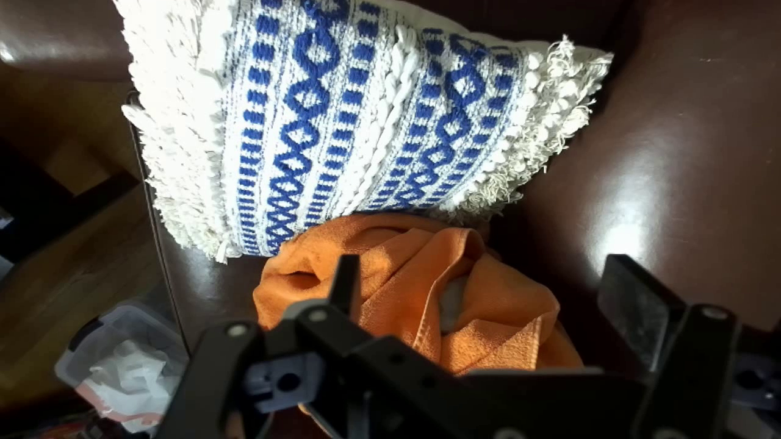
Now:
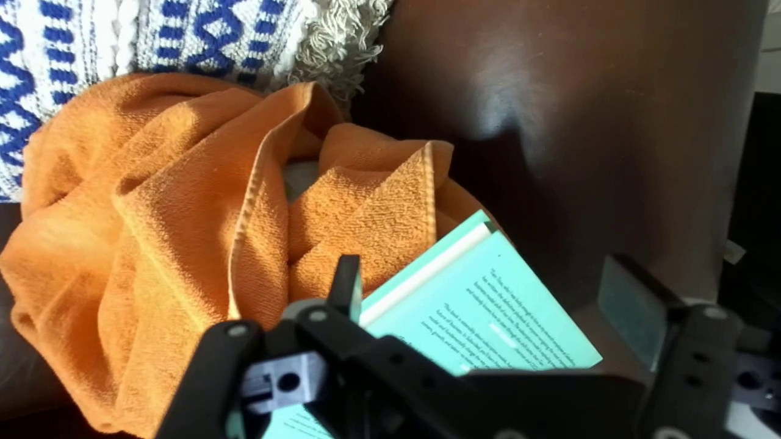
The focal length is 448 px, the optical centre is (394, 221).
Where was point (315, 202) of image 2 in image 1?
[458, 345]
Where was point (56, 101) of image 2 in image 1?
[305, 225]
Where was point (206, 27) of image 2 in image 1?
[402, 195]
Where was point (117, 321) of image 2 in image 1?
hidden
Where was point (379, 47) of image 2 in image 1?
[520, 195]
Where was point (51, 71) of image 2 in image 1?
[308, 214]
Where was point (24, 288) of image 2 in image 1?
[269, 317]
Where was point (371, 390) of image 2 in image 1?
on the gripper
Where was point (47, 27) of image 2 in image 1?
[313, 201]
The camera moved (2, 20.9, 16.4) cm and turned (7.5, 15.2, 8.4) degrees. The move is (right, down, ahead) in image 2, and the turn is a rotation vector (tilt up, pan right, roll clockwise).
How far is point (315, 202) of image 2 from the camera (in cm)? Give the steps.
In image 1: (458, 345)
Lens distortion: small
With the camera's turn undone = (458, 345) rotated by (-7.5, -15.2, -8.4) degrees = (361, 407)
Parallax in y = 407 - 202 = 205 px
Pixels from centre = 407 - 221 = 186 px
Depth = (focal length * move down - pixels from centre * move ahead) / parallax = (448 * 20.9 - 186 * 16.4) / 205 = (9363.2 - 3050.4) / 205 = 6312.8 / 205 = 30.8 cm
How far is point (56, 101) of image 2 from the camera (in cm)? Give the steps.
In image 1: (305, 225)
Lens distortion: small
With the camera's turn undone = (305, 225) rotated by (-7.5, -15.2, -8.4) degrees = (176, 311)
Parallax in y = 311 - 101 = 210 px
Pixels from centre = 311 - 221 = 90 px
Depth = (focal length * move down - pixels from centre * move ahead) / parallax = (448 * 20.9 - 90 * 16.4) / 210 = (9363.2 - 1476) / 210 = 7887.2 / 210 = 37.6 cm
